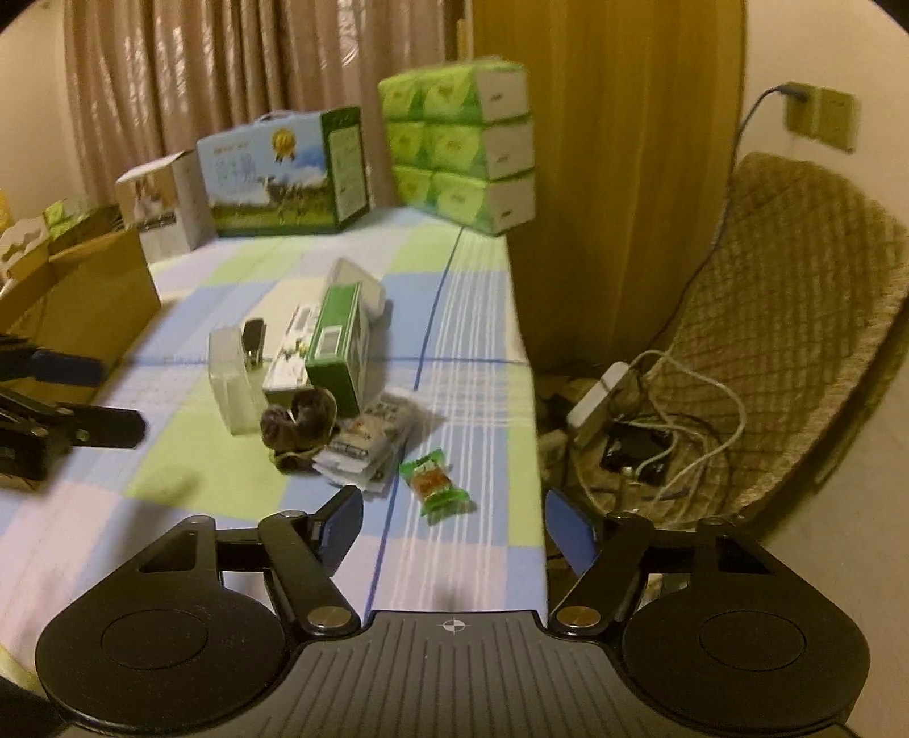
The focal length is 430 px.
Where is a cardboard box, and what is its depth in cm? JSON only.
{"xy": [291, 172], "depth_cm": 57.2}
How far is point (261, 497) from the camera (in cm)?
26.6
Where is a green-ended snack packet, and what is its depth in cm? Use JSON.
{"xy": [424, 475], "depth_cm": 26.1}
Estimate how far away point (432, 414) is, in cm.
32.5
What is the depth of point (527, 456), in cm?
28.8
